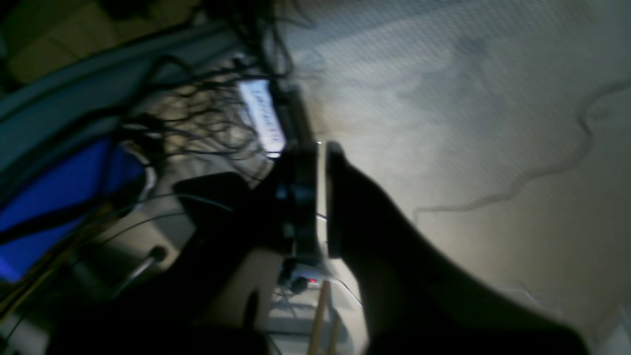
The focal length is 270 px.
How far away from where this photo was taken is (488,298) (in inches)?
1.98

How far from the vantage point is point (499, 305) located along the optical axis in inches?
1.92
